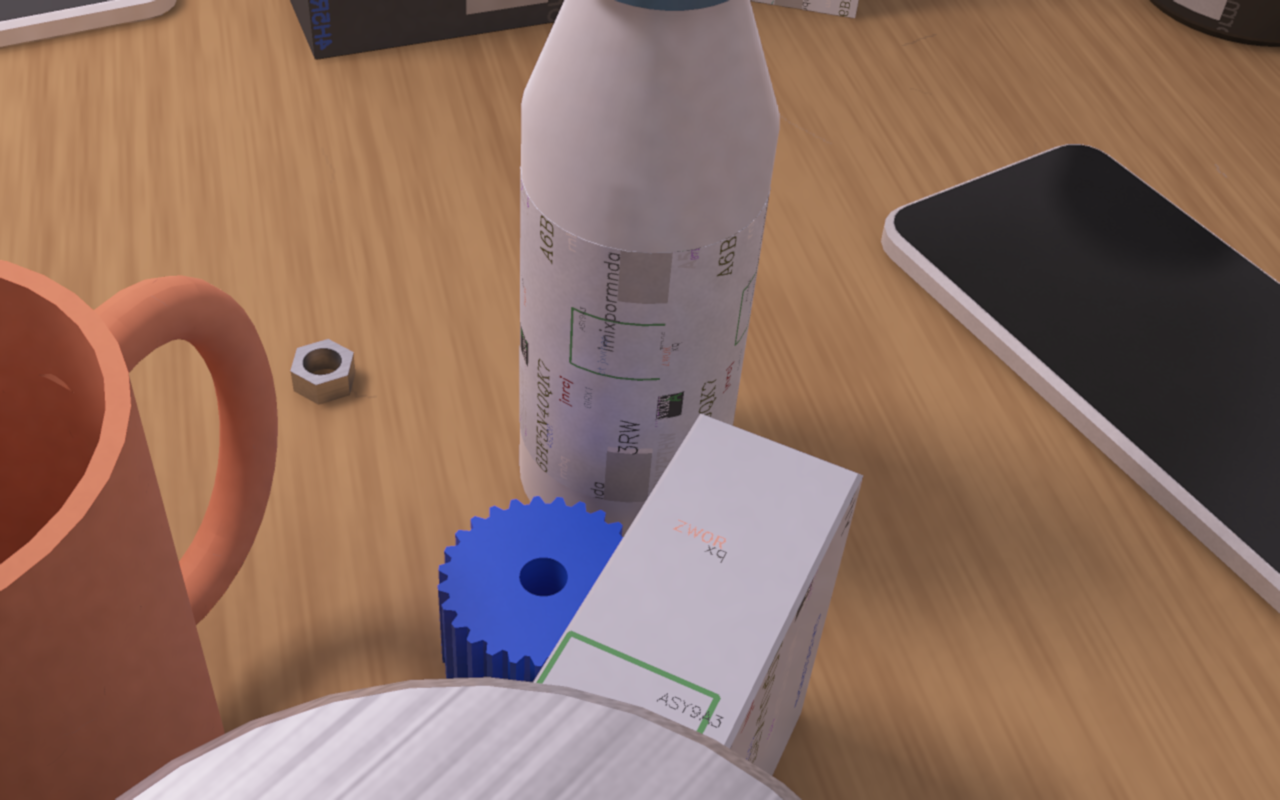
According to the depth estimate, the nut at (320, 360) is 13.2 inches from the camera.
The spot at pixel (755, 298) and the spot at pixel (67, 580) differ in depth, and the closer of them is the spot at pixel (67, 580).
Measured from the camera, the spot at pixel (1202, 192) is 16.0 inches away.
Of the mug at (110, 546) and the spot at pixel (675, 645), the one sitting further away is the spot at pixel (675, 645).
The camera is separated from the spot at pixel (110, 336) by 7.5 inches.
